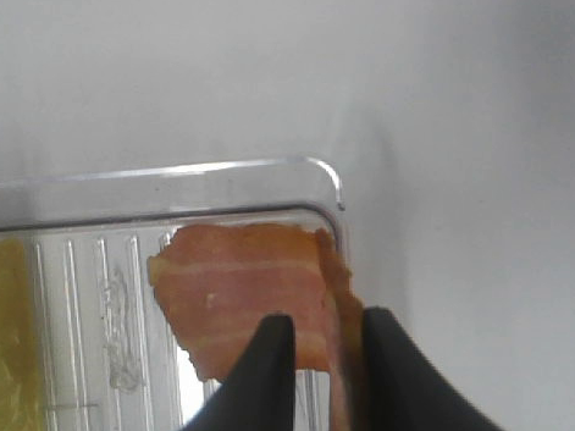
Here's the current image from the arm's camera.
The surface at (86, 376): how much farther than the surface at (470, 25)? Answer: roughly 1.1 inches
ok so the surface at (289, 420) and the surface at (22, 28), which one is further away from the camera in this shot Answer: the surface at (22, 28)
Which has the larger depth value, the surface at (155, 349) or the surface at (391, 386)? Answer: the surface at (155, 349)
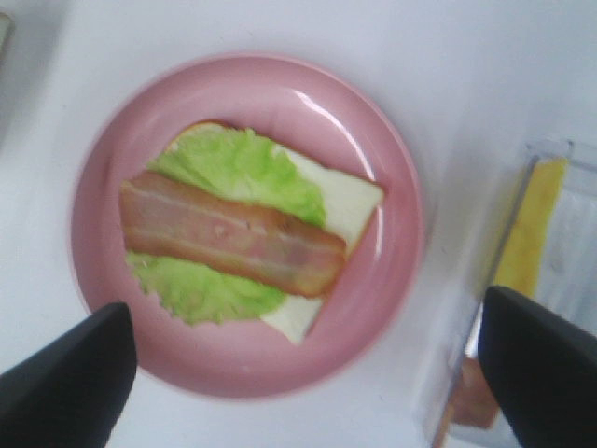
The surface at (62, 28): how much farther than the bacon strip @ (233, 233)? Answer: roughly 1.8 inches
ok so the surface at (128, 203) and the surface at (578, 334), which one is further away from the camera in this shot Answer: the surface at (128, 203)
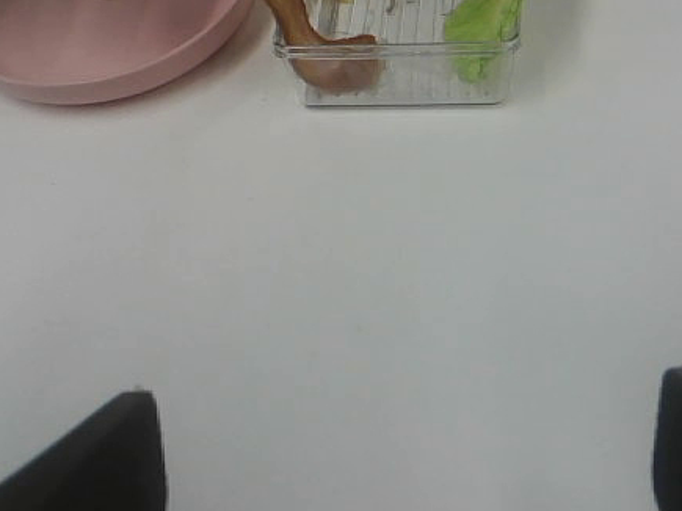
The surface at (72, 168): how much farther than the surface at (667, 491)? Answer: roughly 13.1 inches
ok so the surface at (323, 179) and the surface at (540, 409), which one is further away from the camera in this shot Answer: the surface at (323, 179)
